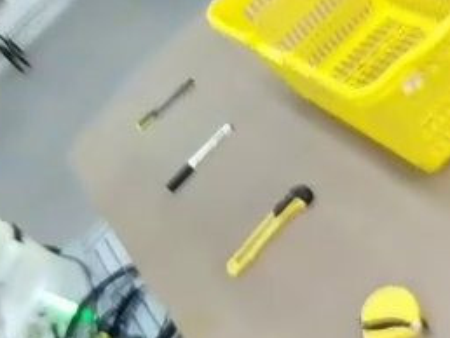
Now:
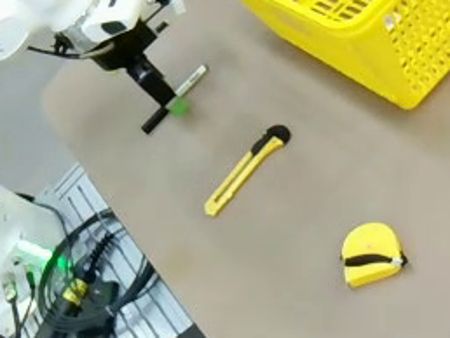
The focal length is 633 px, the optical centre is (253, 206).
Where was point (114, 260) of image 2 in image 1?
[139, 314]
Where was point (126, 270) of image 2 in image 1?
[150, 325]
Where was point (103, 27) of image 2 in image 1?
moved
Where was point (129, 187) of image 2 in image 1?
[154, 243]
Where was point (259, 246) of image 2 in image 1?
[280, 307]
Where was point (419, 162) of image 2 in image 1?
[440, 225]
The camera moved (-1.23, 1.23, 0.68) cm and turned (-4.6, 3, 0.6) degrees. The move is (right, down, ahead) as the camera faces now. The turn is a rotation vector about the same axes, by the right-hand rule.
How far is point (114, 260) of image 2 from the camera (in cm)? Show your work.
Match in image 1: (139, 314)
Lens distortion: small
With the camera's turn undone = (139, 314) rotated by (4.6, -3, -0.6) degrees = (107, 265)
Parallax in x = 107 − 114 = -7 px, too small to triangulate
Depth by eye ≈ 105.6 cm
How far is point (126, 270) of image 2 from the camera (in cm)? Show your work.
Match in image 1: (150, 325)
Lens distortion: small
With the camera's turn undone = (150, 325) rotated by (4.6, -3, -0.6) degrees = (118, 275)
Parallax in x = 118 − 126 = -8 px, too small to triangulate
Depth by eye ≈ 102.5 cm
